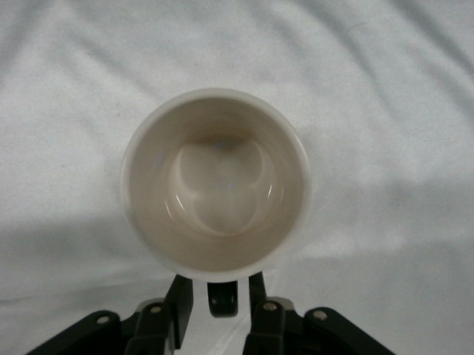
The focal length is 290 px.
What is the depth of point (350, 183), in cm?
22.4
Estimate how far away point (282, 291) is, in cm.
22.4
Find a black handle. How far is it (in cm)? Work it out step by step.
Location: (221, 295)
Edges: (208, 301), (237, 298)
Span in pixels = √((237 − 208)² + (301 − 298)²) = 29 px
True span ≈ 1.6 cm
Distance = focal length × true span ÷ span in pixels = 290 × 1.6 ÷ 29 = 16.0 cm
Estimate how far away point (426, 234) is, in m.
0.22
